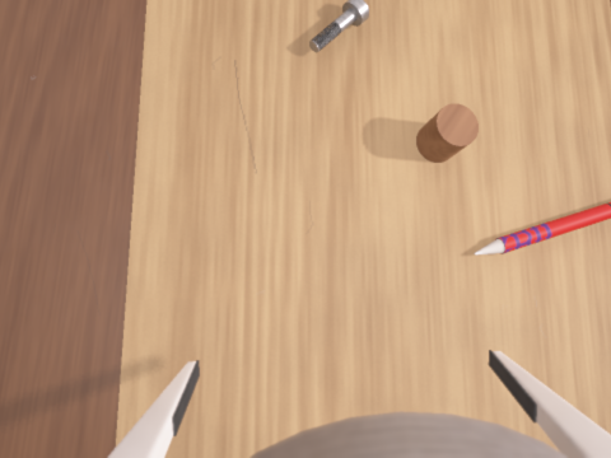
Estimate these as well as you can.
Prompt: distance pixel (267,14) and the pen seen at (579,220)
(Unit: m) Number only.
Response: 0.16

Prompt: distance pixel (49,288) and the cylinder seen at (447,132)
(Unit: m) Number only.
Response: 0.16

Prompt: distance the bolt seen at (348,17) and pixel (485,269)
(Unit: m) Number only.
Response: 0.12

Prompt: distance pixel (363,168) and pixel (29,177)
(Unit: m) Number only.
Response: 0.13

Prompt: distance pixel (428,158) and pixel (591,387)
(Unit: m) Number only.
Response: 0.12

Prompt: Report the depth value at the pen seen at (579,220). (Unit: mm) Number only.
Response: 239

